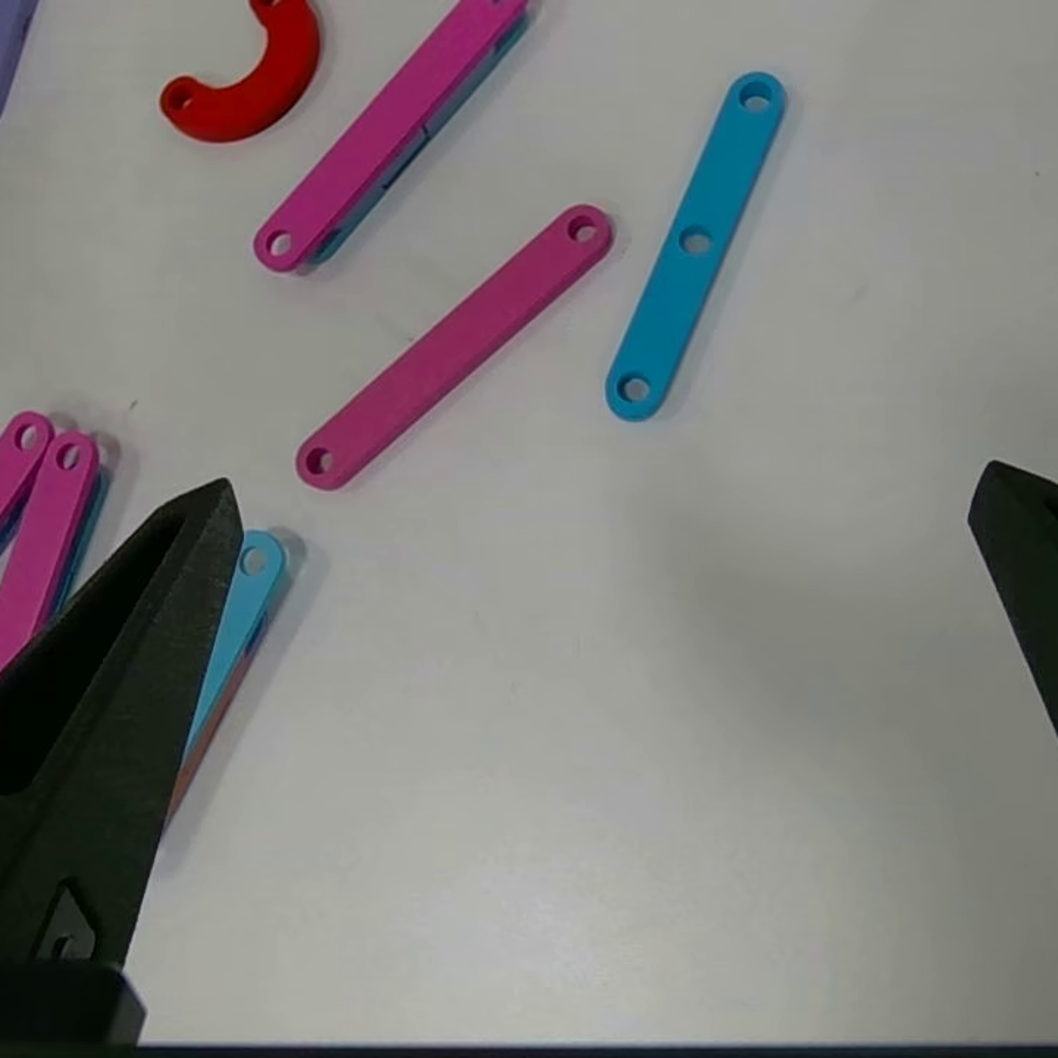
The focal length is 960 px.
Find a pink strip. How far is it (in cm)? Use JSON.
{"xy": [556, 259], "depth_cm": 30.3}
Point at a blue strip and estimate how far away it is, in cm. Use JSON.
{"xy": [692, 252], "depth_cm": 29.8}
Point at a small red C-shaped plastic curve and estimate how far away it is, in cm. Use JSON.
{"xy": [222, 115], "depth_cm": 34.5}
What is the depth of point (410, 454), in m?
0.31
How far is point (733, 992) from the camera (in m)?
0.26
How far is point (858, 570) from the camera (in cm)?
27.0
